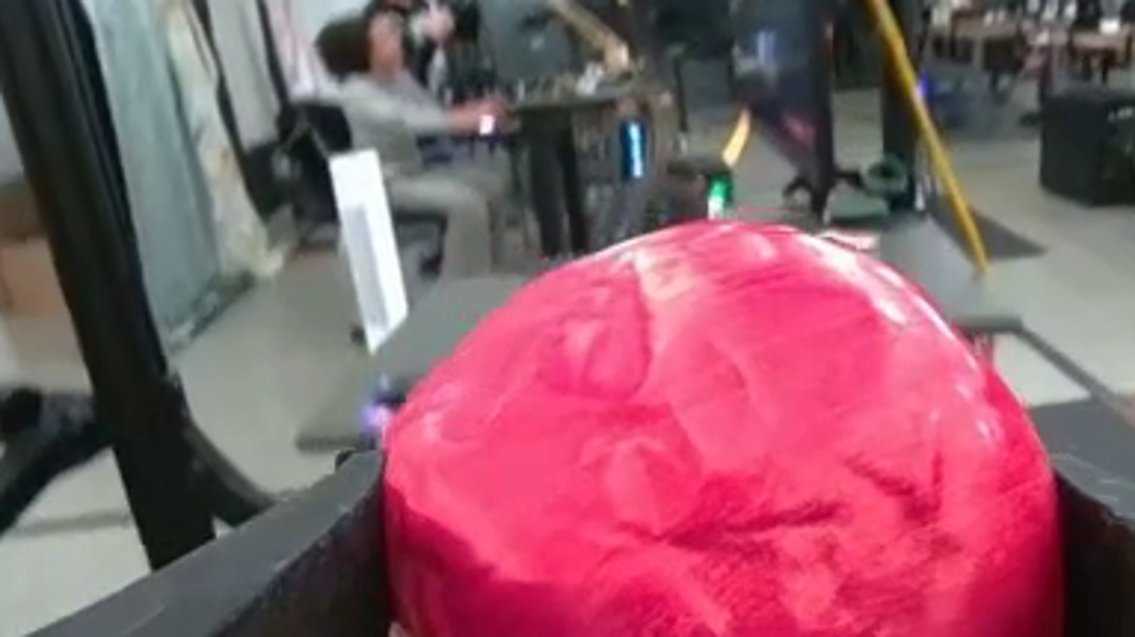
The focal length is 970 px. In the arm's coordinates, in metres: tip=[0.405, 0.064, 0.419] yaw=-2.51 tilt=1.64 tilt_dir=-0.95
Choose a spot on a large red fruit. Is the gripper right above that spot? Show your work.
Large red fruit: pixel (718, 525)
Going straight down, the gripper lands at: (729, 490)
Error right in the picture ≈ -0.003 m
Error up in the picture ≈ -0.024 m
Picture right, in the arm's axes = (cos(yaw), sin(yaw)) = (cos(-2.51), sin(-2.51)) = (-0.807, -0.590)
Picture up, in the arm's axes = (-sin(yaw), cos(yaw)) = (0.590, -0.807)
Move = error right × picture right + error up × picture up = -0.003 × (-0.807, -0.590) + (-0.024) × (0.590, -0.807) = (-0.012, 0.021) m
Target = tip + move = (0.405, 0.064) + (-0.012, 0.021) = (0.393, 0.085) m
Distance to move = √((-0.012)² + 0.021²) = 0.024 m
Lined up (within 0.02 m)? 0.024 ≥ 0.02, so no
